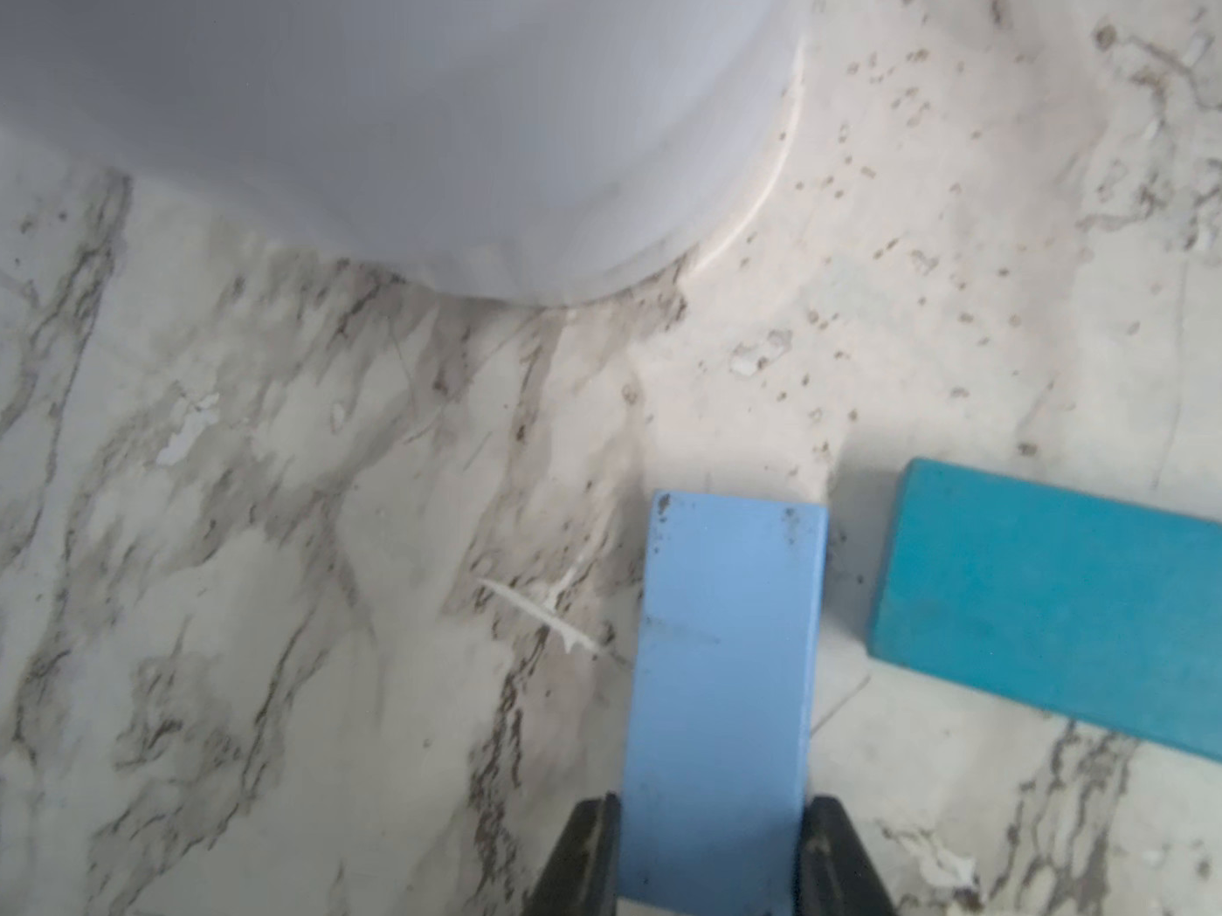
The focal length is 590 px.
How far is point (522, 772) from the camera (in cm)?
11.3
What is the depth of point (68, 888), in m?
0.133
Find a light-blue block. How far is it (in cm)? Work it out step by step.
Location: (735, 554)
Endpoints: (632, 706), (808, 723)
Span in pixels = √((808 − 632)² + (723 − 706)²) = 177 px
Physical span ≈ 2.7 cm
Depth = focal length × physical span ÷ span in pixels = 590 × 2.7 ÷ 177 = 9.0 cm
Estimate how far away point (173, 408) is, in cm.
14.0
